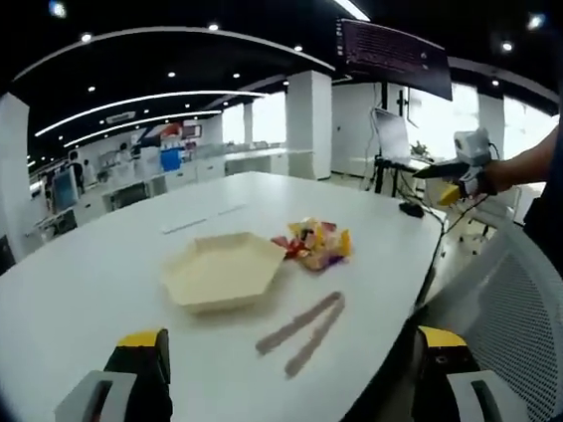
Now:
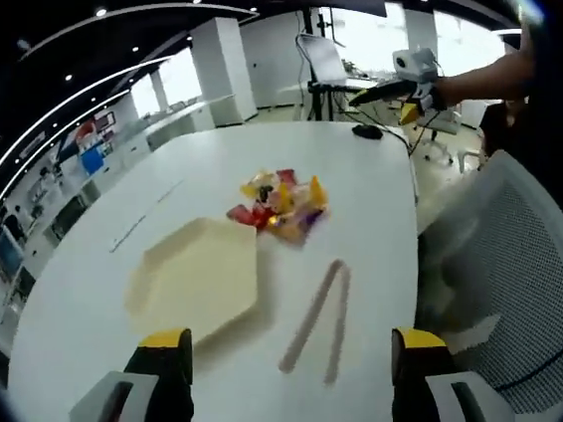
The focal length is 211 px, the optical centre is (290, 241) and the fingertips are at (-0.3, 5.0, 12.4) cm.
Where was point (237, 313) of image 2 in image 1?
[244, 295]
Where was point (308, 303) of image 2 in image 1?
[302, 312]
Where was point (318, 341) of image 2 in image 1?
[296, 341]
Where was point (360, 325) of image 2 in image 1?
[335, 341]
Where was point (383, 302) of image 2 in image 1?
[363, 332]
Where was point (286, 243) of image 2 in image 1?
[307, 271]
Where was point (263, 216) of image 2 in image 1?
[296, 247]
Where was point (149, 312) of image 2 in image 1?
[179, 279]
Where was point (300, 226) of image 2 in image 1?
[321, 261]
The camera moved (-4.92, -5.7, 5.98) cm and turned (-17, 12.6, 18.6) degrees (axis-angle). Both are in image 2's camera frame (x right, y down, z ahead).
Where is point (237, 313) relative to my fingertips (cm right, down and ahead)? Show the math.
In image 1: (244, 295)
Lens distortion: small
Without the rotation = (244, 295) rotated by (17, -12.6, -18.6) degrees = (206, 253)
Disparity in y = 253 - 313 = -60 px
Pixels from centre = 253 - 241 = 12 px
Depth = (focal length × move down - pixels from centre × move ahead) / disparity = (211 × (-5.7) - 12 × 5.98) / (-60) = (-1202.7 - 71.76) / (-60) = -1274.46 / (-60) = 21.2 cm
Right of the camera ≈ -5.7 cm
Down from the camera ≈ 7.6 cm
From the fingertips = (right, down, depth) - fingertips = (-5.7, 7.6, 21.2) - (-0.3, 5.0, 12.4) = (-5.4, 2.6, 8.8) cm
Between the fingers? no
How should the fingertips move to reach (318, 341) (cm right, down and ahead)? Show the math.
In image 1: (296, 341)
Lens distortion: small
Without the rotation = (296, 341) rotated by (17, -12.6, -18.6) degrees = (271, 274)
Disparity in y = 274 - 341 = -67 px
Pixels from centre = 274 - 241 = 33 px
Depth = (focal length × move down - pixels from centre × move ahead) / disparity = (211 × (-5.7) - 33 × 5.98) / (-67) = (-1202.7 - 197.34) / (-67) = -1400.04 / (-67) = 20.9 cm
Right of the camera ≈ 3.1 cm
Down from the camera ≈ 10.8 cm
From the fingertips = (right, down, depth) - fingertips = (3.1, 10.8, 20.9) - (-0.3, 5.0, 12.4) = (3.4, 5.8, 8.5) cm
Between the fingers? no
